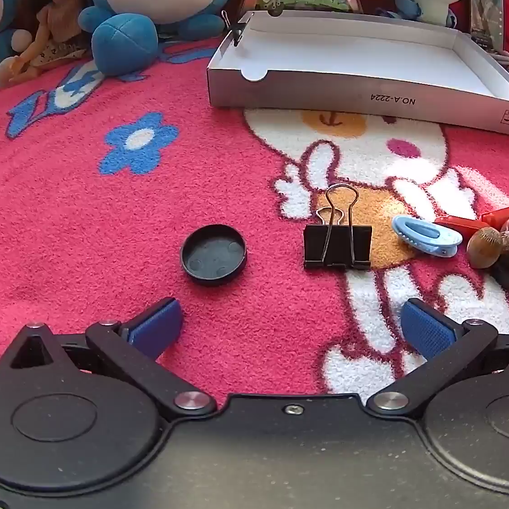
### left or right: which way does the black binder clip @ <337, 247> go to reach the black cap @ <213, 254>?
Left

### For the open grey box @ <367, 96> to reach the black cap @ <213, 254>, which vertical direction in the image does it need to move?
Down

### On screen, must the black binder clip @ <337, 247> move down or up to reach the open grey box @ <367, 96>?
Up

